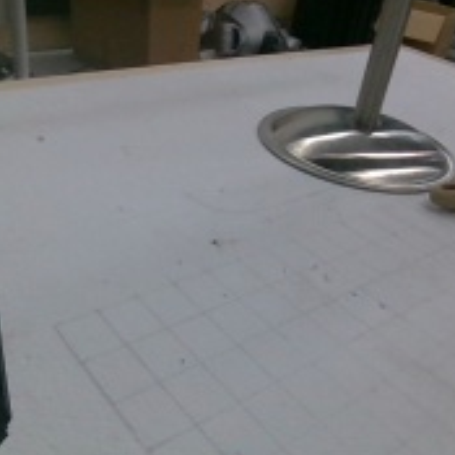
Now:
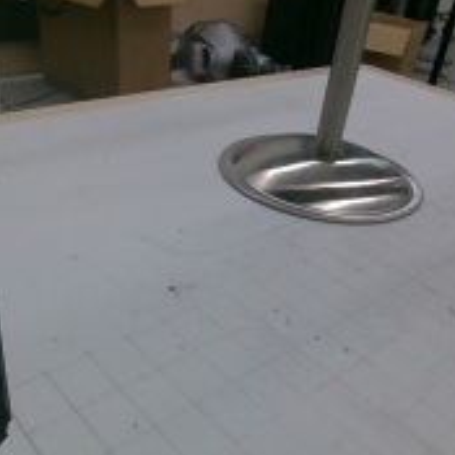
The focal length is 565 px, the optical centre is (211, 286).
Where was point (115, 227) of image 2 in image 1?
[159, 184]
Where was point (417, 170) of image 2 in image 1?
[453, 145]
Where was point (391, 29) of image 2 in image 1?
[425, 15]
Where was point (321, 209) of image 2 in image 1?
[358, 177]
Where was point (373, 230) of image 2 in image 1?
[409, 198]
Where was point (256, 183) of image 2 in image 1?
[294, 150]
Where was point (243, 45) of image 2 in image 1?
[273, 27]
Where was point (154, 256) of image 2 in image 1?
[197, 212]
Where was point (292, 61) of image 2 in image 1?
[323, 44]
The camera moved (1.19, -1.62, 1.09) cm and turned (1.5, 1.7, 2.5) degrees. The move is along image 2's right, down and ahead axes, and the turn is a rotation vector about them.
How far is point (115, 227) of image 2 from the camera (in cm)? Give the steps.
Match in image 1: (159, 184)
Lens distortion: small
Corrected for the turn = (159, 184) rotated by (-1.5, -1.7, -2.5) degrees = (138, 202)
Shift in y = 202 - 227 = -25 px
Pixels from centre = 202 - 286 = -84 px
Depth = (focal length · move down - pixels from centre · move ahead) / shift = (565 · (-1.62) - (-84) · 1.09) / (-25) = (-915.3 - (-91.56)) / (-25) = -823.74 / (-25) = 32.9 cm
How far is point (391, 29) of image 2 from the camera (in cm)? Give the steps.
Match in image 1: (425, 15)
Lens distortion: small
Corrected for the turn = (425, 15) rotated by (-1.5, -1.7, -2.5) degrees = (392, 27)
Shift in y = 27 - 29 = -2 px, too small to triangulate
Depth by eye ≈ 237.7 cm
